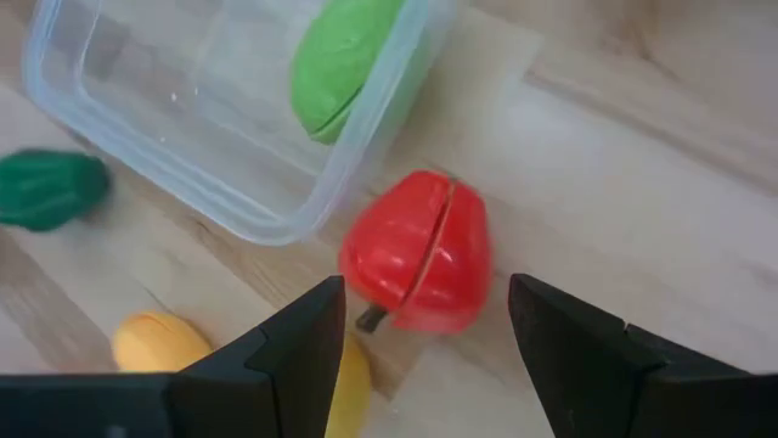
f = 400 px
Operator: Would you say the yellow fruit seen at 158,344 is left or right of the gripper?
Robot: Left
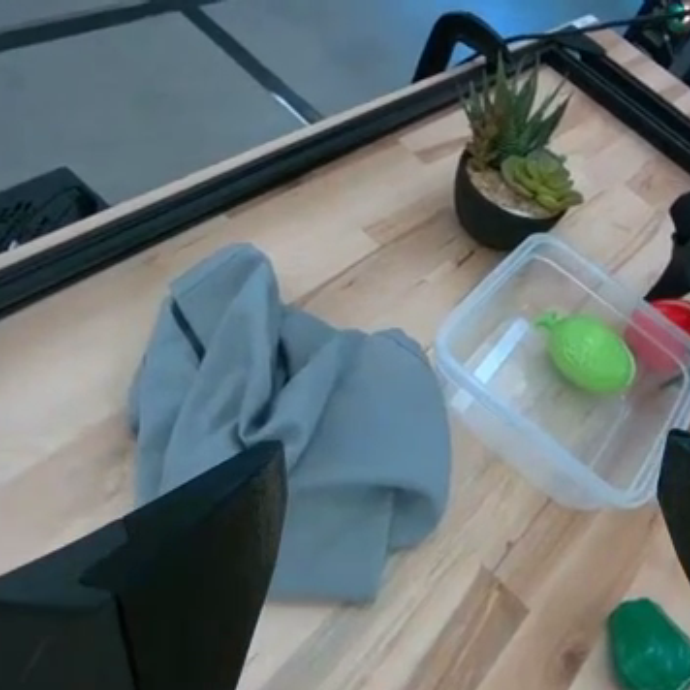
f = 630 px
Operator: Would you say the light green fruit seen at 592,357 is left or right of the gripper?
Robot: Right
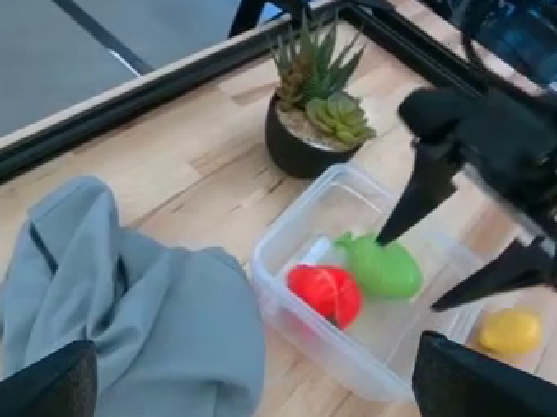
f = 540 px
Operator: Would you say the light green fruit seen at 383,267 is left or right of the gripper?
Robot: Right
